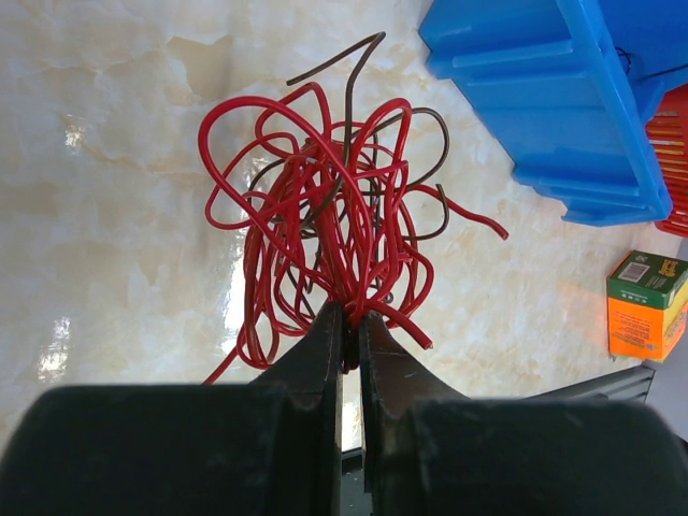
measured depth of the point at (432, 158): 0.301m
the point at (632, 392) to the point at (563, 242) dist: 0.457m
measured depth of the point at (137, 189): 0.195m
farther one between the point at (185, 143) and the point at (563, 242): the point at (563, 242)
